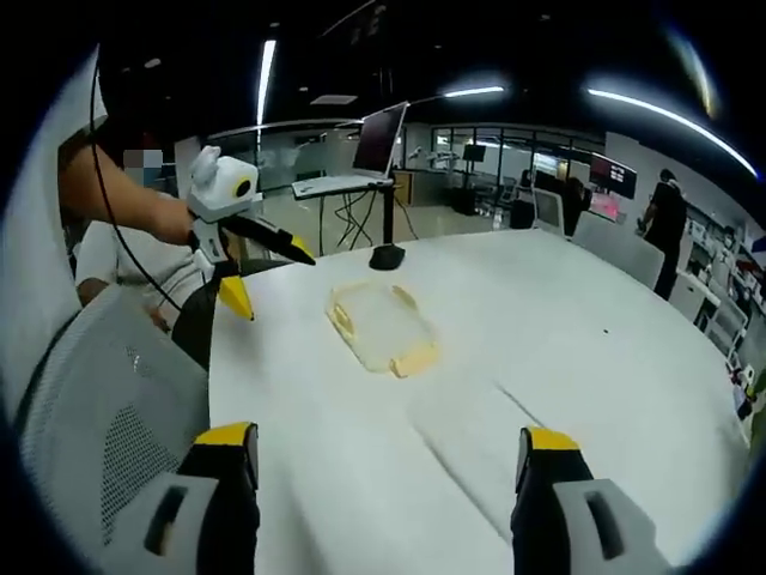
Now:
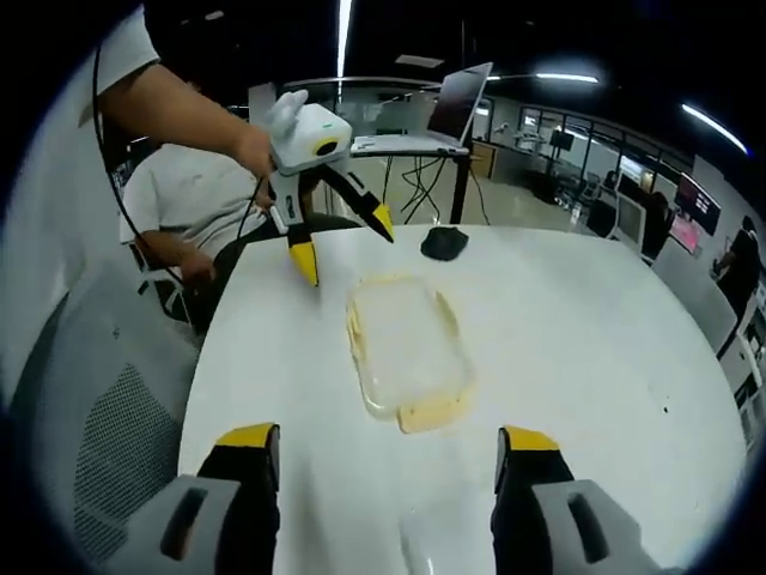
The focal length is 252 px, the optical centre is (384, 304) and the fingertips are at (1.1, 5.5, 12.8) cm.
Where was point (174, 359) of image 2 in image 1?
[186, 380]
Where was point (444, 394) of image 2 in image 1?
[422, 346]
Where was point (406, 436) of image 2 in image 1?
[401, 379]
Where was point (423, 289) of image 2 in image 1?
[382, 288]
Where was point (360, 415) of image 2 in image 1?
[363, 373]
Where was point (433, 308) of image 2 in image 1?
[393, 297]
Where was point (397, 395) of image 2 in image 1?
[386, 356]
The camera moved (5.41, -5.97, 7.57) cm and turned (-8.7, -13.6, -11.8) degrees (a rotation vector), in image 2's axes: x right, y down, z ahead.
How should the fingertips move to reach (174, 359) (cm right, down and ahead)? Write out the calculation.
Same point in image 1: (186, 380)
Lens distortion: too large to triangulate
Depth ~ 21.2 cm
Right of the camera ~ -24.5 cm
Down from the camera ~ 6.4 cm
From the fingertips = (right, down, depth) - fingertips = (-24.5, 6.4, 21.2) - (1.1, 5.5, 12.8) = (-25.6, 0.9, 8.4) cm
Between the fingers? no
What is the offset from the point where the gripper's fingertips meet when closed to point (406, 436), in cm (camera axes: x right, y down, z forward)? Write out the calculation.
Same point in image 1: (401, 379)
Lens distortion: too large to triangulate
Depth ~ 18.7 cm
Right of the camera ~ 1.8 cm
Down from the camera ~ 10.8 cm
From the fingertips = (right, down, depth) - fingertips = (1.8, 10.8, 18.7) - (1.1, 5.5, 12.8) = (0.7, 5.3, 5.9) cm
Between the fingers? no
